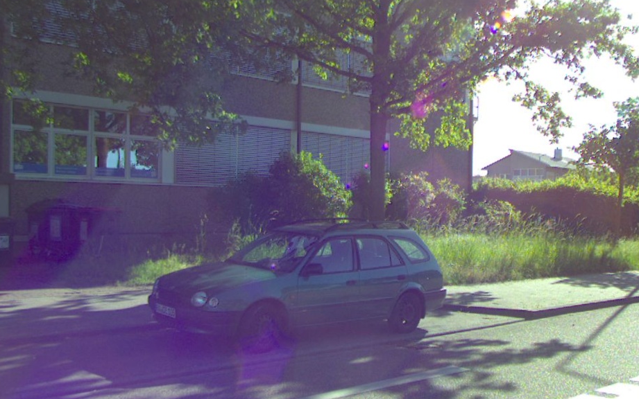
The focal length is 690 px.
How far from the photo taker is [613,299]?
12.8 m

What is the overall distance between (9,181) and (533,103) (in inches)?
572

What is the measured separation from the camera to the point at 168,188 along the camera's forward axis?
71.8 feet

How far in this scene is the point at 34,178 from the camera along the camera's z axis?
19.1 meters

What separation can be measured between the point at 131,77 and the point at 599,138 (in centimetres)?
1853

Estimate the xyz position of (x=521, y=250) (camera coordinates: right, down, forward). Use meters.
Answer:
(4.92, 1.21, 16.89)

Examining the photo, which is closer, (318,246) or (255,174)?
(318,246)

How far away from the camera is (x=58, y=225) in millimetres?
16404

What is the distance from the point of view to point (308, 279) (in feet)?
26.8

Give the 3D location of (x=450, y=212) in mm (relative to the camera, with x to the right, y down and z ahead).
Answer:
(5142, 493, 27192)

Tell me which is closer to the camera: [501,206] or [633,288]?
[633,288]

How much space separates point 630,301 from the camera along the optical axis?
43.2 feet

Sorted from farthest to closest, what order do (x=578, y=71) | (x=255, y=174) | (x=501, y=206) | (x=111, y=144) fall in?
(x=501, y=206)
(x=111, y=144)
(x=255, y=174)
(x=578, y=71)

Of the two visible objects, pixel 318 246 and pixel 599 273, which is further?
pixel 599 273

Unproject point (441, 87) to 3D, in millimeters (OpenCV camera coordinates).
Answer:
(2980, -2638, 17066)

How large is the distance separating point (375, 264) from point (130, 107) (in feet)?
12.7

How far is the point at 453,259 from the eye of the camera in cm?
1609

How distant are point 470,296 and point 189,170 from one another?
12.7m

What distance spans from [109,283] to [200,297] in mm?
4995

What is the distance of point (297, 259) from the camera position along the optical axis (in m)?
8.46

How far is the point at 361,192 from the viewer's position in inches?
903

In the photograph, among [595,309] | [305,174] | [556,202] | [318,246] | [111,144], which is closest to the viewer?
[318,246]

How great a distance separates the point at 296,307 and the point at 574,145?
20467 millimetres
